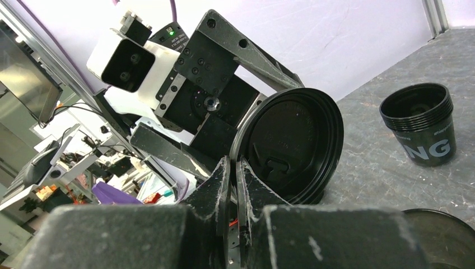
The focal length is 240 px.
Along the direction of approach, how far does the black cup at (428, 137) lie ahead of the tips?
Options: 13.9 centimeters | 25.2 centimeters
13.9 centimeters

How far left/right must the TCP travel to sit in line with the black cup at (428, 137)?
Options: right 28.3 centimeters | left 28.3 centimeters
right 28.3 centimeters

